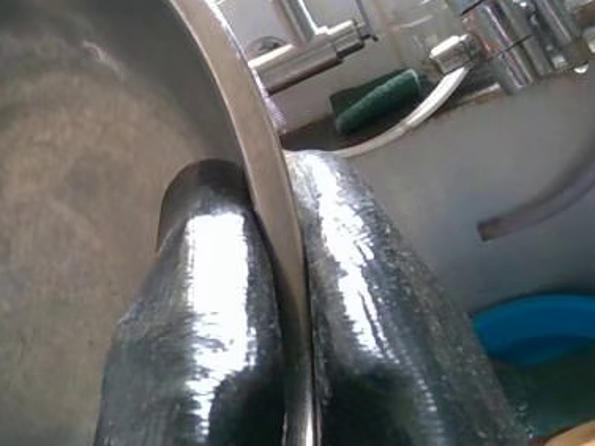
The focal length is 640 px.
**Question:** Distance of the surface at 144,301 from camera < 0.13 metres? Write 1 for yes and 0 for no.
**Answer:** 1

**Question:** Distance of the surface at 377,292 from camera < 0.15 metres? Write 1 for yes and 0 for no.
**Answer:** 1

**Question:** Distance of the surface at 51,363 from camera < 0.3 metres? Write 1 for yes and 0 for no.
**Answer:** 1

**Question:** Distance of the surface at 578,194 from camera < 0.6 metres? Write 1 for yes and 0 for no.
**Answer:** 1

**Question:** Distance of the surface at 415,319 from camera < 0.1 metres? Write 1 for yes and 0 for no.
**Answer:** 1

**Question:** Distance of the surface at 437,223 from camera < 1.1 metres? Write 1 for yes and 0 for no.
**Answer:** 1

